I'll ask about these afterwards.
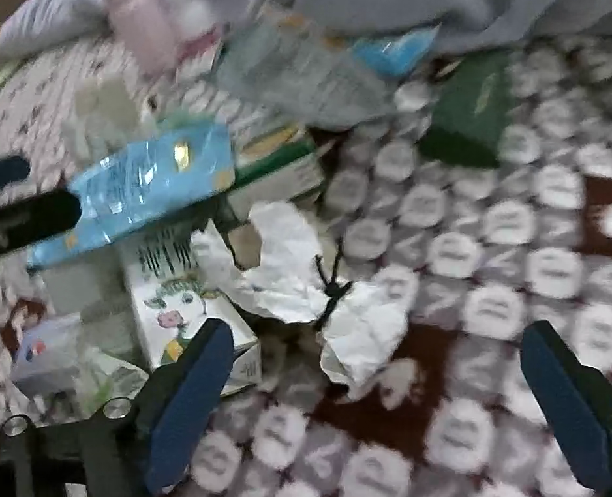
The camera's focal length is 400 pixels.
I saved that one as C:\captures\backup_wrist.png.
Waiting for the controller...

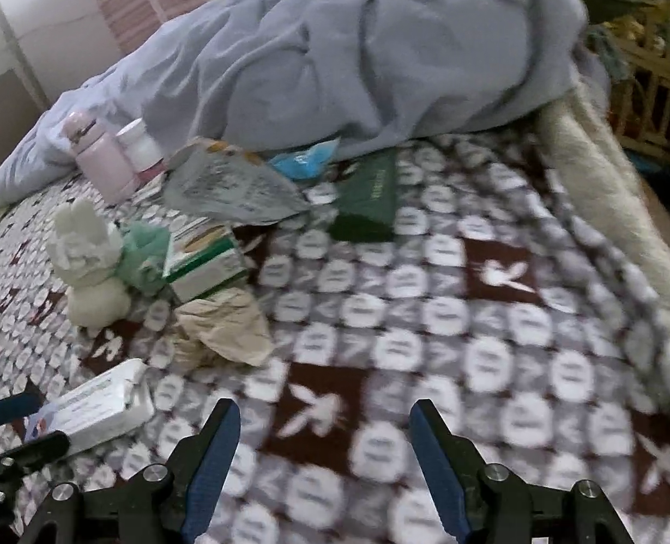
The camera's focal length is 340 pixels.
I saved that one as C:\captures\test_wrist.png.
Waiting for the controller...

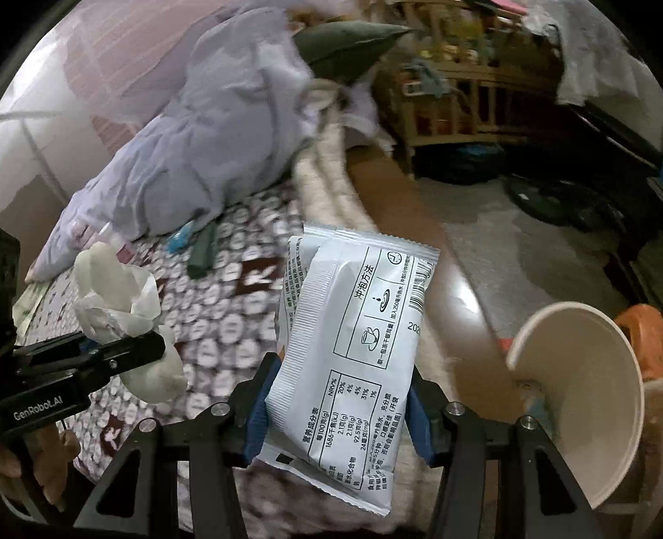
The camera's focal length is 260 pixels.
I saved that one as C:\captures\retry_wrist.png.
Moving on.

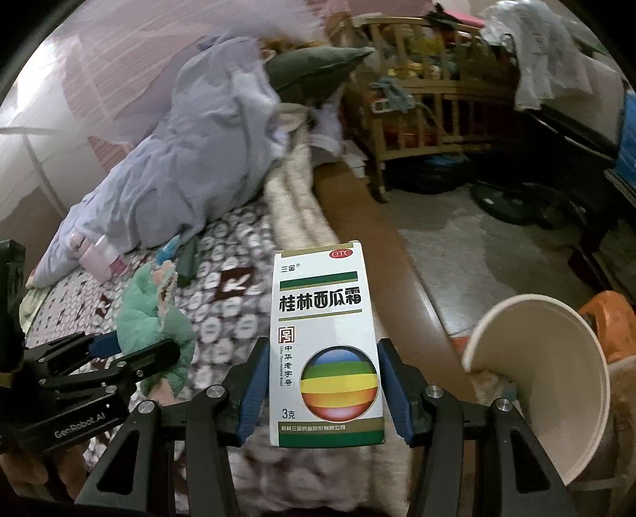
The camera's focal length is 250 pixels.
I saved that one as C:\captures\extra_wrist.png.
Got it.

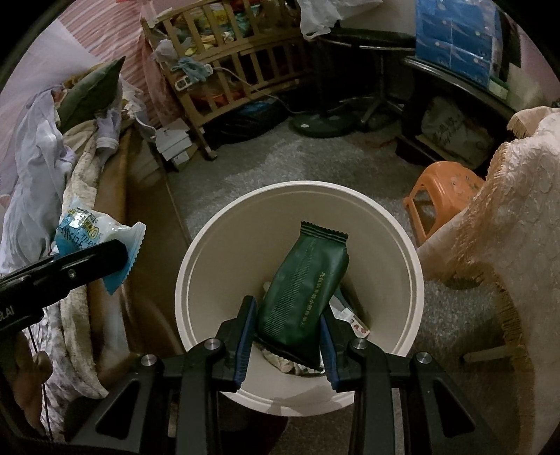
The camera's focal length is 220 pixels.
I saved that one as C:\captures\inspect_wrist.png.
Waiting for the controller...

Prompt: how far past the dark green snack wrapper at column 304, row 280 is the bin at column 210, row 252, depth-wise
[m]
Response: 0.151

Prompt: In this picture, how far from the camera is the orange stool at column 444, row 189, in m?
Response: 0.425

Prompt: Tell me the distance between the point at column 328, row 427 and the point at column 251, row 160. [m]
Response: 1.030

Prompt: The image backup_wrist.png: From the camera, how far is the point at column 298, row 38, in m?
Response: 0.175

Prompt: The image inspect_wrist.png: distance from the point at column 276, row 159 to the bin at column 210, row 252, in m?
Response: 0.747

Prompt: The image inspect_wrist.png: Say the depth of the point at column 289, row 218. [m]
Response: 0.308

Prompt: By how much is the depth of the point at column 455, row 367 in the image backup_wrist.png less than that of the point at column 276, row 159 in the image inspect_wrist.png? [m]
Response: 0.748

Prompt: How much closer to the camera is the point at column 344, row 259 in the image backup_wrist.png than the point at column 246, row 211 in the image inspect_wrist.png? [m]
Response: 0.074

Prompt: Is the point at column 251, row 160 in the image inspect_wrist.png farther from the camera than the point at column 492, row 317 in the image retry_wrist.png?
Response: Yep.

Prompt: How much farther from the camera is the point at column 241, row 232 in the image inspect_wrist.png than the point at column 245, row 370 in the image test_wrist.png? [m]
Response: 0.101

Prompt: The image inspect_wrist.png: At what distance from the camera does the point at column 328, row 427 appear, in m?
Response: 0.376

